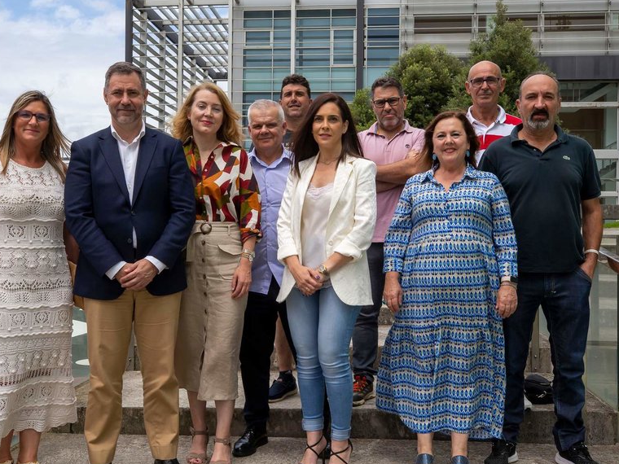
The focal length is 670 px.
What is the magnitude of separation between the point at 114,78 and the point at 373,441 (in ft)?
7.72

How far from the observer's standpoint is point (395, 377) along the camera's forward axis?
3.31 m

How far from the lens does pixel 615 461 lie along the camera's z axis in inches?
136

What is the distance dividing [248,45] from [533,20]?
1525 centimetres

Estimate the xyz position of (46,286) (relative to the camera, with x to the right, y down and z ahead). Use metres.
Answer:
(-1.20, 0.25, 3.05)

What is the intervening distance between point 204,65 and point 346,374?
43.6 metres

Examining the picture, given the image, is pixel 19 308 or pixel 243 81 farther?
pixel 243 81

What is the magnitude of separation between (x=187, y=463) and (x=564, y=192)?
7.44ft

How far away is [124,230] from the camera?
2.97 metres

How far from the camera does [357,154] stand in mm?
3332

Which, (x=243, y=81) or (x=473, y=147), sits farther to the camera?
(x=243, y=81)

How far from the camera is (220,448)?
327cm

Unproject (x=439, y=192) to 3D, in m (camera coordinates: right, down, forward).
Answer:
(0.62, -0.19, 3.19)

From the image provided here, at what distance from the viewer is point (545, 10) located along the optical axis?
32.5 metres

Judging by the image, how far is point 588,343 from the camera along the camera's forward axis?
12.8 ft

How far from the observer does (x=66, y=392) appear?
3168 mm

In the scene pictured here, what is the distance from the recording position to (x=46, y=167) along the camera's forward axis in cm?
313

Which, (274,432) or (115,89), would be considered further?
(274,432)

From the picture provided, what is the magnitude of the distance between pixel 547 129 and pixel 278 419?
2.13 m

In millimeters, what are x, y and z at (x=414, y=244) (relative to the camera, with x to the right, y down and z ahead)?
(508, 61, 3230)

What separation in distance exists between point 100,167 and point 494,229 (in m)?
1.84

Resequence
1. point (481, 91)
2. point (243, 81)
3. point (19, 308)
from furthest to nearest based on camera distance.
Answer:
point (243, 81) > point (481, 91) > point (19, 308)

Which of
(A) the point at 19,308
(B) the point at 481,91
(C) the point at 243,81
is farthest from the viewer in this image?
(C) the point at 243,81
